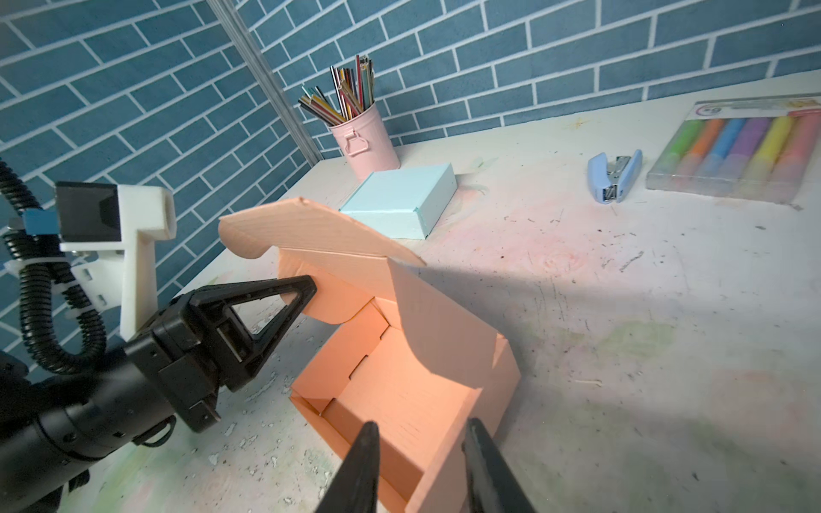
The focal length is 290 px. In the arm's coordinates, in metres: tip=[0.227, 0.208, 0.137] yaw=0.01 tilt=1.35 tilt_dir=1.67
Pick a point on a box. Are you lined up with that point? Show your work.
Box: at (400, 200)
Spot straight below the gripper: below the picture
Offset right in the picture ≈ -0.051 m
Offset up in the picture ≈ 0.318 m
Picture right, in the arm's axes = (cos(yaw), sin(yaw)) = (cos(0.01), sin(0.01)) = (1.000, 0.010)
Picture up, in the arm's axes = (-sin(yaw), cos(yaw)) = (-0.010, 1.000)
Move = offset right × picture right + offset up × picture up = -0.051 × (1.000, 0.010) + 0.318 × (-0.010, 1.000) = (-0.054, 0.317) m
Target = tip + move = (0.227, 0.208) + (-0.054, 0.317) = (0.173, 0.525) m
Length of the move = √((-0.054)² + 0.317²) = 0.322 m
Lined up (within 0.02 m)? 0.322 ≥ 0.02, so no
